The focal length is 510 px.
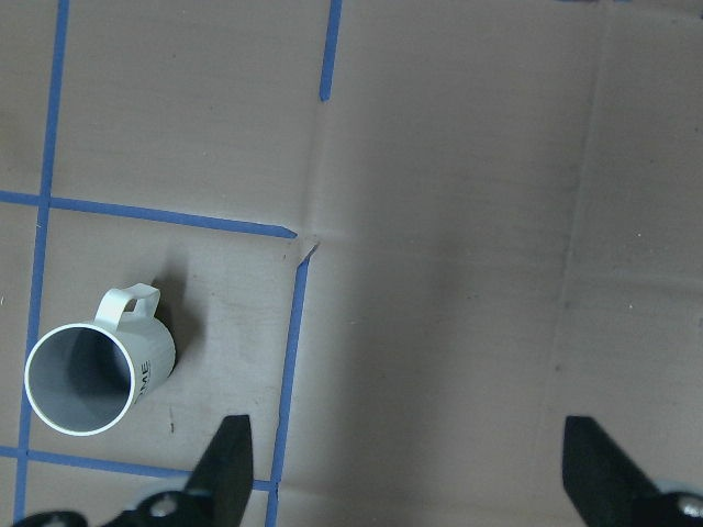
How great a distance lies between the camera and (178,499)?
0.348ft

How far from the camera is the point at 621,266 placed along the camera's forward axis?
0.463 m

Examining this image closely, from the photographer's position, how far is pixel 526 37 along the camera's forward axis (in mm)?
451

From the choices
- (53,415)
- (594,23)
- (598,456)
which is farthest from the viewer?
(594,23)

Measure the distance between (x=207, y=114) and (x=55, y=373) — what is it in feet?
0.829

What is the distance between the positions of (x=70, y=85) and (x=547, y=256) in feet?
1.497

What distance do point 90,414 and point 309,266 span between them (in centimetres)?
21.7

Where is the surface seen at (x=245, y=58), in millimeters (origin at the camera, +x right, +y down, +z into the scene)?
(-97, -184, 452)

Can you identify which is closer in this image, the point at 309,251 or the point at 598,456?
the point at 598,456

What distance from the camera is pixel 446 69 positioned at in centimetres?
45.2

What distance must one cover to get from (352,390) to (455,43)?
0.327m

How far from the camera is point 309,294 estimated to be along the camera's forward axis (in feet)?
1.533

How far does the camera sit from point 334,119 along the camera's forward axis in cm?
45.6

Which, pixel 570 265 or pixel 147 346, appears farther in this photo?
pixel 570 265

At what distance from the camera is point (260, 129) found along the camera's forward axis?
0.457 meters

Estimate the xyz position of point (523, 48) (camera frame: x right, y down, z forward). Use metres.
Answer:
(0.150, -0.192, 0.451)

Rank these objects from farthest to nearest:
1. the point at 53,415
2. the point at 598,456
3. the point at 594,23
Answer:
the point at 594,23 → the point at 53,415 → the point at 598,456

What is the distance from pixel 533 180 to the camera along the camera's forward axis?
45.9 centimetres

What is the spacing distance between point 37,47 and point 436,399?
48.1cm

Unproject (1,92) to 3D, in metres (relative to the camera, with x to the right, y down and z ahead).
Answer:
(-0.318, -0.156, 0.456)

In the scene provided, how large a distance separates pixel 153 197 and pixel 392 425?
11.97 inches

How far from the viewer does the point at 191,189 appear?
0.461 meters
